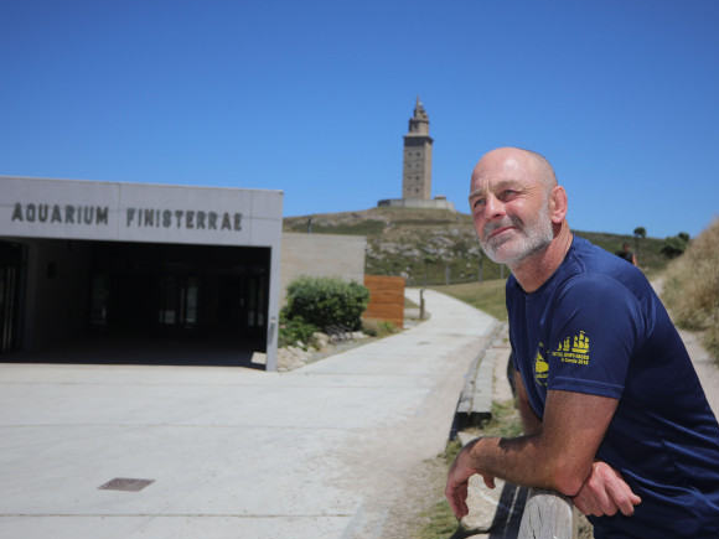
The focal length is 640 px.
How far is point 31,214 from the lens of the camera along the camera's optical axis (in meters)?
13.4

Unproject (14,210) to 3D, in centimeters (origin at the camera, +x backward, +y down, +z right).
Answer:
(-1332, -125, -726)

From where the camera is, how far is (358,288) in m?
22.2

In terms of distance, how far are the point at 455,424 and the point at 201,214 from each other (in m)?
7.95

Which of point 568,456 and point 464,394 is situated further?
point 464,394

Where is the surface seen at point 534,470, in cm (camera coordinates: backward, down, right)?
(-162, 51, 44)

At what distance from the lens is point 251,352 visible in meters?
18.2

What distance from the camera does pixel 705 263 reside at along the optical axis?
1109 cm

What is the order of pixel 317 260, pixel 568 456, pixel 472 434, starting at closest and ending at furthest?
pixel 568 456
pixel 472 434
pixel 317 260

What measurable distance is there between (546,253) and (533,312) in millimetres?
179

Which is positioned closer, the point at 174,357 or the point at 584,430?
the point at 584,430

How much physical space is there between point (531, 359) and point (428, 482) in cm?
490

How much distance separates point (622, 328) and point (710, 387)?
6435 millimetres

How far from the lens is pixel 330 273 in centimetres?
2347

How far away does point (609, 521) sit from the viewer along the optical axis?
1825 millimetres

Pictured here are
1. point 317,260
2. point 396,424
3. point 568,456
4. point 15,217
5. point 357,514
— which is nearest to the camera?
point 568,456

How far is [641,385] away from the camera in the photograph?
1656 mm

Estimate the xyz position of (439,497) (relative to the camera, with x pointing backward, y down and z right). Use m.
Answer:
(-5.95, 2.12, 0.74)

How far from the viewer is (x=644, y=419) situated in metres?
1.68

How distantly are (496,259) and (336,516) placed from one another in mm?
4126

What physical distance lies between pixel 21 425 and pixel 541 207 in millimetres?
8337

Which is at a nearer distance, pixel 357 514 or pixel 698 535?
pixel 698 535

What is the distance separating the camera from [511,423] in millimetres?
7487
